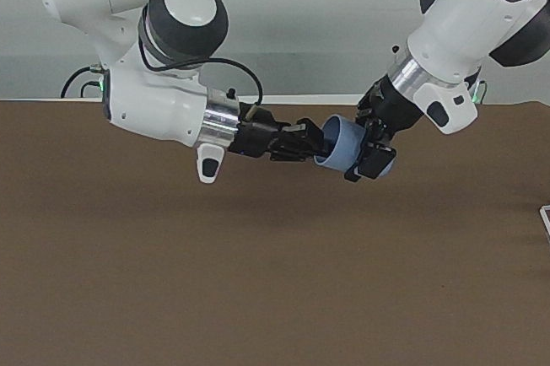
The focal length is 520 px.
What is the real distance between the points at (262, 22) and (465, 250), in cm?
113.3
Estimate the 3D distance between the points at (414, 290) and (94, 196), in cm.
66.7
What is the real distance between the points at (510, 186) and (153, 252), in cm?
75.3
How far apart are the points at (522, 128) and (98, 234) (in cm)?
96.5
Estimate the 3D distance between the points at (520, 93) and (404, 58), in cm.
169.4
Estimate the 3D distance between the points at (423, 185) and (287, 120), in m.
0.35
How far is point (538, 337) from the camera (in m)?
0.91
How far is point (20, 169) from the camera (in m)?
1.11
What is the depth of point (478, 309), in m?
0.94
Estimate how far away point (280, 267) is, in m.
0.99
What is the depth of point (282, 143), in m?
0.77
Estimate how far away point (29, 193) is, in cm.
107.3
